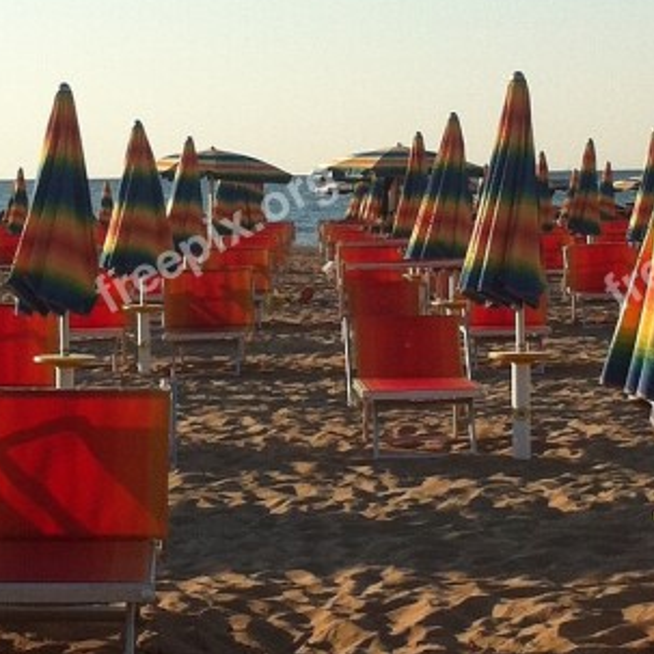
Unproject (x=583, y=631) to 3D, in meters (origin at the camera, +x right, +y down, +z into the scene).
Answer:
(0.84, 0.99, 5.41)

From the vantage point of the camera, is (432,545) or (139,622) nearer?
(139,622)

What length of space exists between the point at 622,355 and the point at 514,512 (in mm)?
2403

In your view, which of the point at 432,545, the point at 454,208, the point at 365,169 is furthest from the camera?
the point at 365,169

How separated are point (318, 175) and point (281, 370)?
16720 mm

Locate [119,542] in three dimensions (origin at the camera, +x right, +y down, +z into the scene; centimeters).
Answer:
(-67, 70, 531)

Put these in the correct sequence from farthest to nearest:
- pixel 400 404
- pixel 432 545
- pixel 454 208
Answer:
pixel 454 208
pixel 400 404
pixel 432 545

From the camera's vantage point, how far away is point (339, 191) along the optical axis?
3593 cm

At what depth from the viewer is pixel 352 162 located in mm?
26045

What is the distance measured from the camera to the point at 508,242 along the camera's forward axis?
29.0 ft

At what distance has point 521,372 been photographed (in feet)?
28.6

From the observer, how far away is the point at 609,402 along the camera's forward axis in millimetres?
10643

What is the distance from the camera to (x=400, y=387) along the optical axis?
8979 millimetres

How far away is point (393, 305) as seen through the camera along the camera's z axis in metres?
11.0

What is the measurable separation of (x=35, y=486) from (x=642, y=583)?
7.20 feet

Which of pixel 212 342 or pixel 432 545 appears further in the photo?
pixel 212 342

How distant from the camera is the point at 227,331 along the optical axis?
1258cm

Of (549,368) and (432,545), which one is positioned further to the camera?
(549,368)

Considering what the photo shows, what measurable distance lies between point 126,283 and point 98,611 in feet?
27.4

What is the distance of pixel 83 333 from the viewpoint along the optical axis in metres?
11.6

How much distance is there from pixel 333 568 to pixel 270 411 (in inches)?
168

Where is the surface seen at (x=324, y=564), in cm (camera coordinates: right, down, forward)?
(-1, 93, 644)

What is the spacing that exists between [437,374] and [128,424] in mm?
4314
